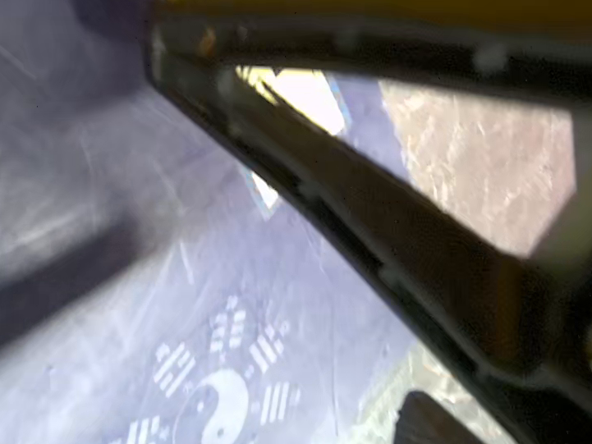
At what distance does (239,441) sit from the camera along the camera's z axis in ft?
0.573

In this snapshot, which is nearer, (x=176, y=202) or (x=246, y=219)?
(x=176, y=202)

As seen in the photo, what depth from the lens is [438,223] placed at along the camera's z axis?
9.5 centimetres

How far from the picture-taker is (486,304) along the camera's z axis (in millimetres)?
91

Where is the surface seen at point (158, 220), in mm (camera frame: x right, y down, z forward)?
(-31, 0, 123)

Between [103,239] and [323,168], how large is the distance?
0.050 meters

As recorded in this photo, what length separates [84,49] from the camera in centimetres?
9.2

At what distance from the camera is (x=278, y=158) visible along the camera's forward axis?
0.293 feet

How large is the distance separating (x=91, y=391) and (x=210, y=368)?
3.7cm

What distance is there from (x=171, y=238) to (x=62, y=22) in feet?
0.181

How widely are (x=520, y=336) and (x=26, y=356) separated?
8.4 cm

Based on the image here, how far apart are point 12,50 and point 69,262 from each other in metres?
0.043

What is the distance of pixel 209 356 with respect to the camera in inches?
6.02

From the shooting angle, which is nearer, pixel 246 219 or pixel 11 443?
pixel 11 443

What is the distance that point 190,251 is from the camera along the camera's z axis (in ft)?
0.440

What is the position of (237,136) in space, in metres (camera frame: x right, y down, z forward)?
(-0.009, -0.013, 0.089)

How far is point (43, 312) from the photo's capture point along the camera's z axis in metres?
0.107

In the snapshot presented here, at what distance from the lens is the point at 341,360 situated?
0.673 ft

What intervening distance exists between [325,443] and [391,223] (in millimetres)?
142

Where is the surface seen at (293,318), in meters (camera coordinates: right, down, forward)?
(-0.003, 0.025, 0.176)
